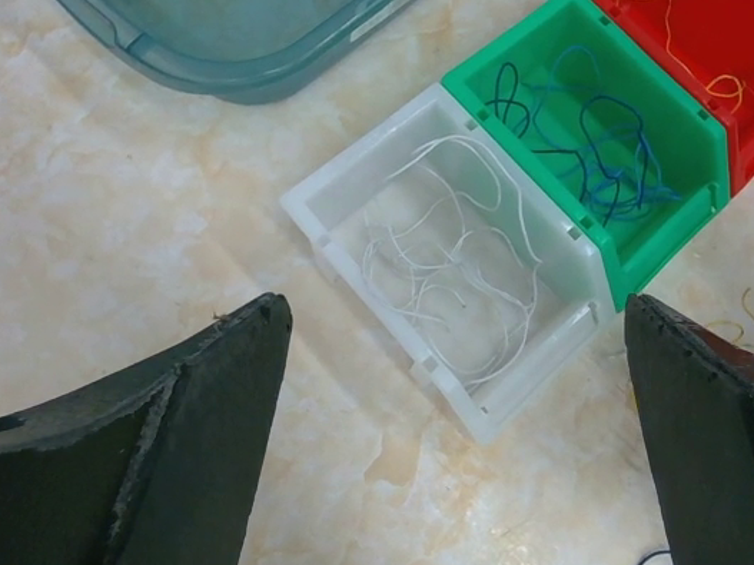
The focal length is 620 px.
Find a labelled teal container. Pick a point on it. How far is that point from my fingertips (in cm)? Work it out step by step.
Where the fingertips would meet: pixel (454, 312), depth ≈ 14.9 cm
Labelled teal container: pixel (640, 242), depth ≈ 40.7 cm
Forward = object depth − fingertip depth = 40.7 − 14.9 = 25.8 cm
Right of the fingertips ≈ 12.2 cm
Down from the fingertips ≈ -1.2 cm
Distance = √(forward² + right² + down²) = √(25.8² + 12.2² + (-1.2)²) = 28.6 cm
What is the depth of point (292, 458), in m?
0.375
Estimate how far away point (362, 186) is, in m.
0.393
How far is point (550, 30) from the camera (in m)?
0.409
